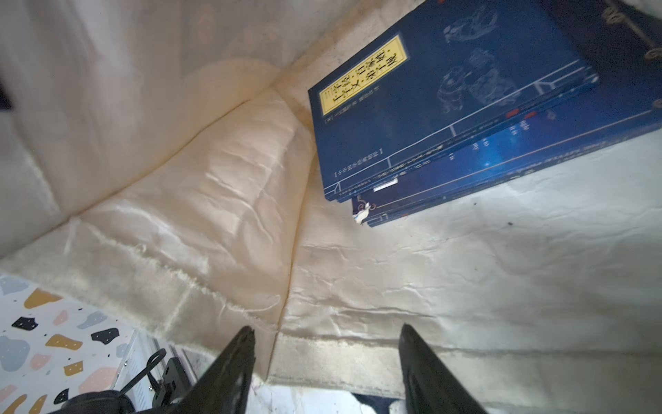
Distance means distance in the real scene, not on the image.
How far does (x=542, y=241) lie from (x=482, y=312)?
55 mm

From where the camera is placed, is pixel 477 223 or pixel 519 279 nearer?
pixel 519 279

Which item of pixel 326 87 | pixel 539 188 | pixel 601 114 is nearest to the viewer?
pixel 601 114

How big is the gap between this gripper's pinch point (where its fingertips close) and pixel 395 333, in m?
0.10

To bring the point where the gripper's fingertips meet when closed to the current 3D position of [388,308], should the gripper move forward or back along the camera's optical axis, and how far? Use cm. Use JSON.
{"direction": "forward", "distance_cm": 8.9}

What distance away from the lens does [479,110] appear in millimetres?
142

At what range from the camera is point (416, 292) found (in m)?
0.18

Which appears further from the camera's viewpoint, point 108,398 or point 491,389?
point 108,398

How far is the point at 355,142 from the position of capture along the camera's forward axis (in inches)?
7.58

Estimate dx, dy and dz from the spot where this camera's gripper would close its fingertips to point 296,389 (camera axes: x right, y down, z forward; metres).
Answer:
(-0.030, 0.115, 0.129)

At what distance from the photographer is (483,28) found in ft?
0.50

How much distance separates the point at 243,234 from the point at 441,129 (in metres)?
0.15

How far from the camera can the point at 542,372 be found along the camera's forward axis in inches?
5.09

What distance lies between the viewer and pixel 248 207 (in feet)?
0.56

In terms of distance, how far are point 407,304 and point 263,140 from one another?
6.87 inches

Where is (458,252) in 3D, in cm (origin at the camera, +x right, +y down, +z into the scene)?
(9.7, 3.2, 17.1)

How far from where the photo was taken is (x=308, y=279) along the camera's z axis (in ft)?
0.67

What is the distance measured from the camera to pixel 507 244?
0.15 m

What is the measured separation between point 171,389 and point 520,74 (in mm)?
500

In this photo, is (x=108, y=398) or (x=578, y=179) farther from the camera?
(x=108, y=398)

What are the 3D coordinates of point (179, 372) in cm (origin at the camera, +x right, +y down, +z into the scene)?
(-21.7, 22.9, 34.3)

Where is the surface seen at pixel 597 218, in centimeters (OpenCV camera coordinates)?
(15.5, 0.7, 13.3)

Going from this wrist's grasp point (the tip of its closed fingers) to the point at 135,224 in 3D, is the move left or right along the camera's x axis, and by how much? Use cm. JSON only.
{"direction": "left", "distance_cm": 10.3}

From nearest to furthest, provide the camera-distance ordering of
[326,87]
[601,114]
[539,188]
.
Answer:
[601,114] < [539,188] < [326,87]

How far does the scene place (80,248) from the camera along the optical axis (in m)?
0.11

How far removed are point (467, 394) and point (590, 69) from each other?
0.503 ft

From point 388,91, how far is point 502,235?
0.13m
